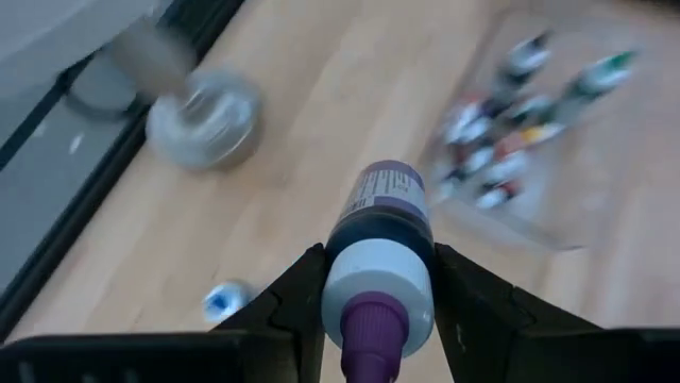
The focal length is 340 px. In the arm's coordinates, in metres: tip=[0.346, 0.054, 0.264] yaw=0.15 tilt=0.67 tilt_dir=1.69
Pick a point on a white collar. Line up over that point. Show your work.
White collar: pixel (377, 279)
Spot straight below the gripper: (374, 255)
Gap right in the image ≈ -0.002 m
Gap up in the image ≈ -0.010 m
Image right, in the arm's axes = (cos(yaw), sin(yaw)) = (cos(0.15), sin(0.15)) = (0.989, 0.149)
Image up, in the arm's axes = (-sin(yaw), cos(yaw)) = (-0.149, 0.989)
Move = gap right · image right + gap up · image up = -0.002 · (0.989, 0.149) + (-0.010) · (-0.149, 0.989) = (0.000, -0.010) m
New position = tip + move = (0.346, 0.054) + (0.000, -0.010) = (0.346, 0.044) m
Length of the move = √(0.000² + (-0.010)²) = 0.010 m
Lined up before moving (within 0.02 m)? 0.010 < 0.02, so yes
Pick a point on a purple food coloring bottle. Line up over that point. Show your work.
Purple food coloring bottle: pixel (385, 207)
Spot straight below the gripper: (374, 255)
Gap right in the image ≈ 0.002 m
Gap up in the image ≈ 0.013 m
Image right, in the arm's axes = (cos(yaw), sin(yaw)) = (cos(0.15), sin(0.15)) = (0.989, 0.149)
Image up, in the arm's axes = (-sin(yaw), cos(yaw)) = (-0.149, 0.989)
Move = gap right · image right + gap up · image up = 0.002 · (0.989, 0.149) + 0.013 · (-0.149, 0.989) = (0.000, 0.013) m
New position = tip + move = (0.346, 0.054) + (0.000, 0.013) = (0.346, 0.067) m
Length of the move = √(0.000² + 0.013²) = 0.013 m
Lined up before moving (within 0.02 m)? 0.013 < 0.02, so yes
